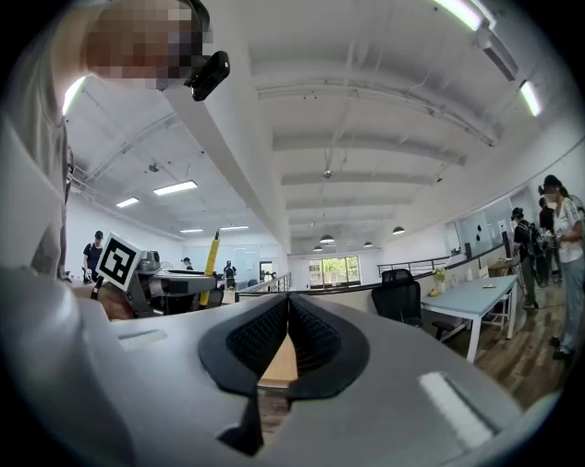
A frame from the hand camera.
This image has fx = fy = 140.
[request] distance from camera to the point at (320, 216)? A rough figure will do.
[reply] 641cm
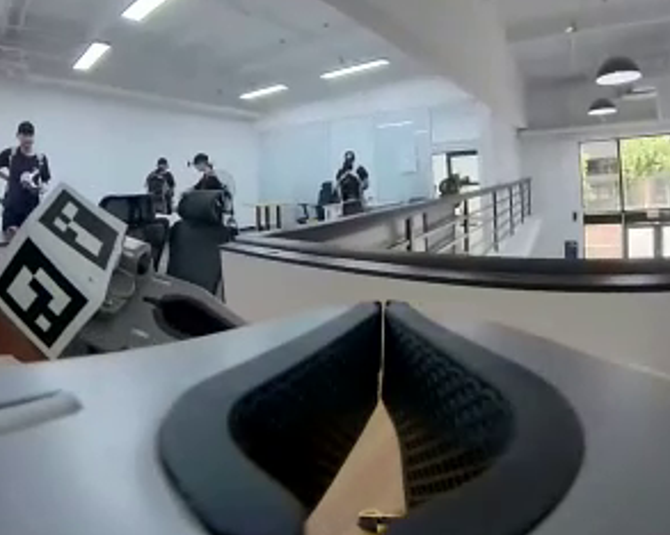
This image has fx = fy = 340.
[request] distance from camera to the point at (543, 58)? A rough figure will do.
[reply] 452cm
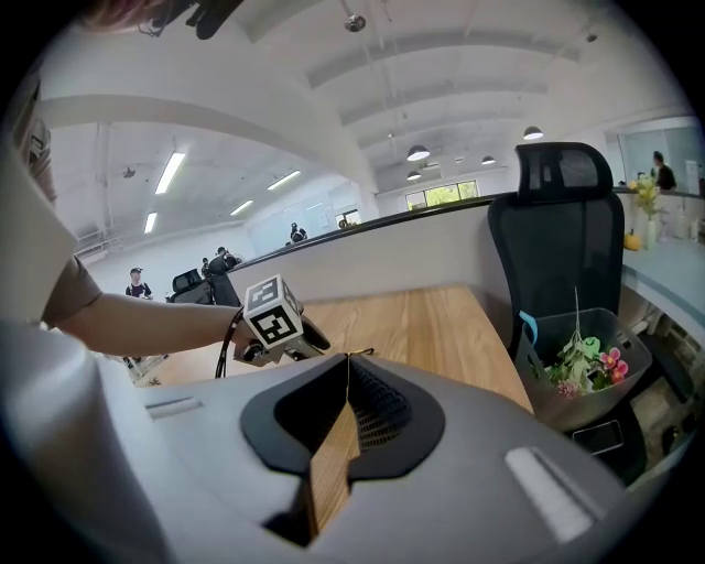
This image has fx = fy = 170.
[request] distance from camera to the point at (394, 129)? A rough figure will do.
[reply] 385cm
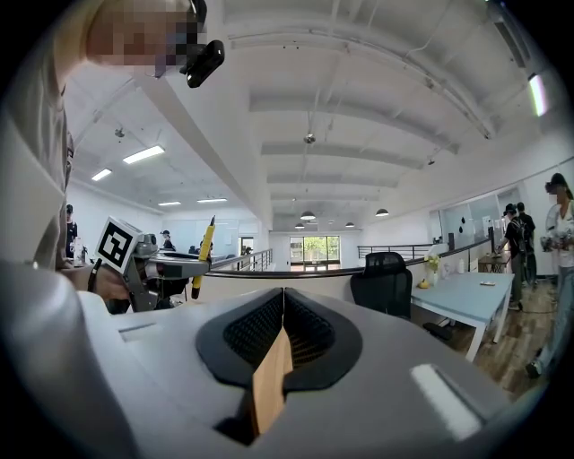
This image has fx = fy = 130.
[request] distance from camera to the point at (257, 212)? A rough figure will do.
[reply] 386cm
